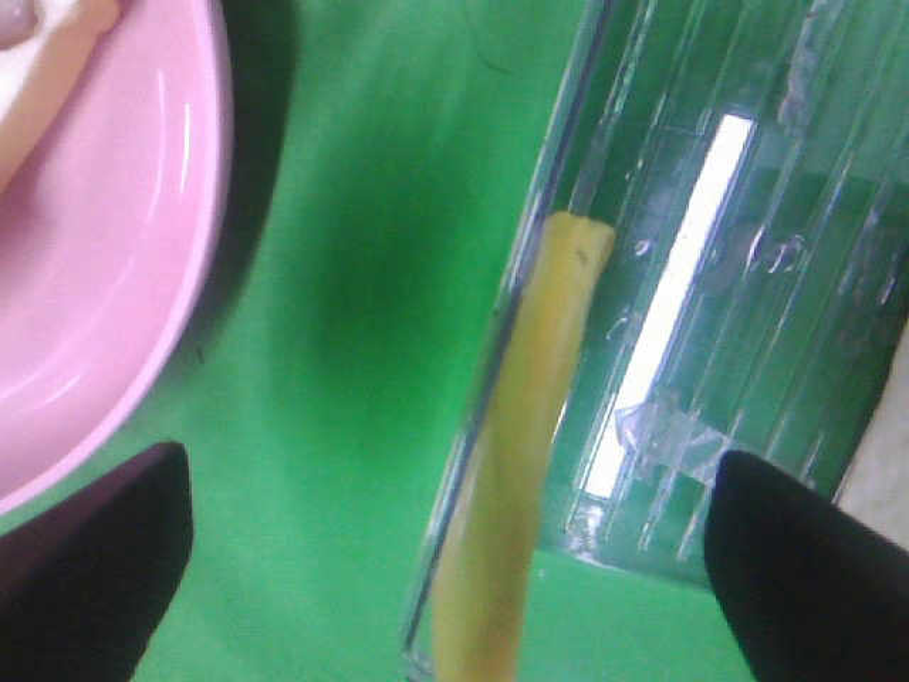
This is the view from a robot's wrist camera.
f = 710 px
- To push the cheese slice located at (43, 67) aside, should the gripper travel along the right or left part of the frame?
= left
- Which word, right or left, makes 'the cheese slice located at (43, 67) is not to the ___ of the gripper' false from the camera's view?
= left
